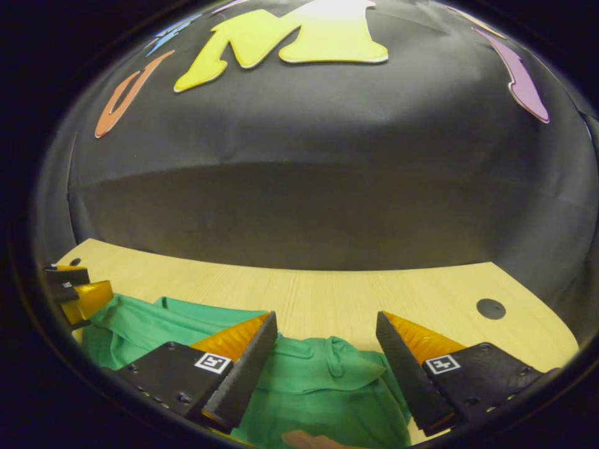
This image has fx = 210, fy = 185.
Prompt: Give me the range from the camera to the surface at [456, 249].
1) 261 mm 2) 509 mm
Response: 1)

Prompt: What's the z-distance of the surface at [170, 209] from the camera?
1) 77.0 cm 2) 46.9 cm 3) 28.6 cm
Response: 3)

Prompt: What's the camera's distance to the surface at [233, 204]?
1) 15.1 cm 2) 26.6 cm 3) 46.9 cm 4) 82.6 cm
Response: 2)

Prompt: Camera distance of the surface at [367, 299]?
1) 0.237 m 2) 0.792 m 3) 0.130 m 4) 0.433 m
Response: 1)

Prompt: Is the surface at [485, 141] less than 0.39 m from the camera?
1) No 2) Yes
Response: 2)

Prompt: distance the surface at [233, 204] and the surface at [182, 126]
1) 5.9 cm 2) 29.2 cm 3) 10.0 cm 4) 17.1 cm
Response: 4)

